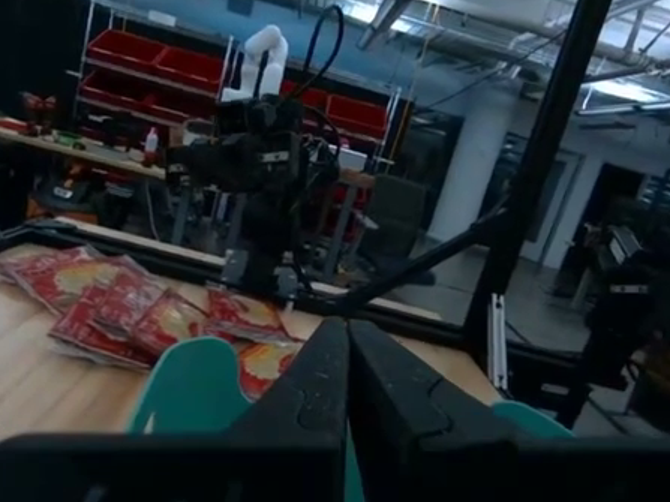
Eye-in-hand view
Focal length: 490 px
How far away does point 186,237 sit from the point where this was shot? 3.30 m, roughly.
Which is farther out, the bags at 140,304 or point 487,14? Point 487,14 is farther.
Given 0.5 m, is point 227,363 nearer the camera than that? Yes
